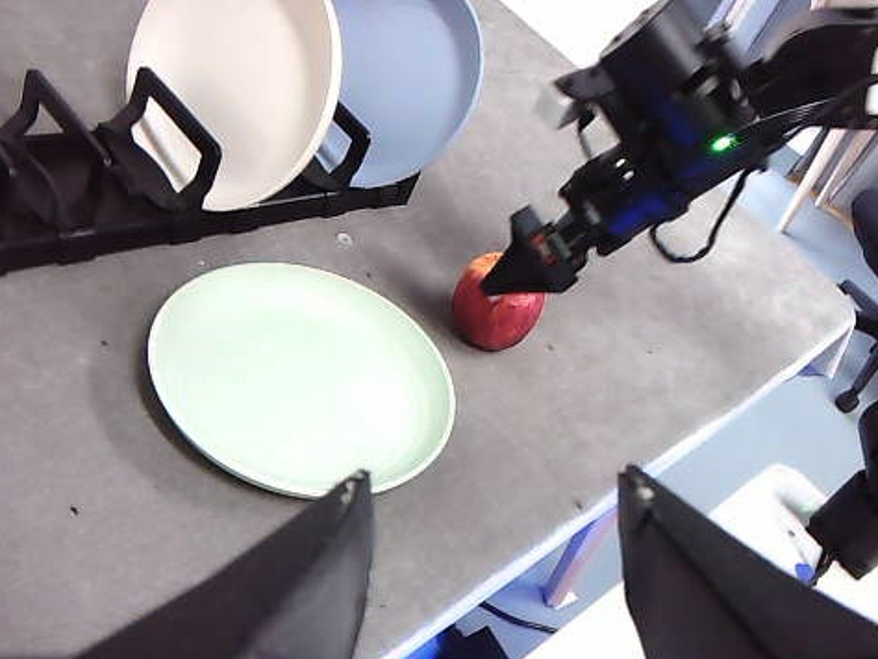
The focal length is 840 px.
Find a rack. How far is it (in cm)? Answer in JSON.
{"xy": [4, 200], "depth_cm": 51.7}
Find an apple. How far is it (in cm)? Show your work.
Pixel: (493, 321)
Edges: (461, 277), (524, 334)
Apparent size = sqrt((524 - 461)^2 + (334 - 277)^2) = 85 px
Actual size ≈ 6.7 cm
Depth = focal length * actual size / apparent size = 840 * 6.7 / 85 = 66.2 cm
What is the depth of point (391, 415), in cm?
57.4
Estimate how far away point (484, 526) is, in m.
0.547
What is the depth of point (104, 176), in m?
0.611
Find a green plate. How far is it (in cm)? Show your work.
Pixel: (295, 376)
Edges: (155, 323), (445, 439)
Apparent size = sqrt((445 - 155)^2 + (439 - 323)^2) = 312 px
Actual size ≈ 19.8 cm
Depth = focal length * actual size / apparent size = 840 * 19.8 / 312 = 53.3 cm
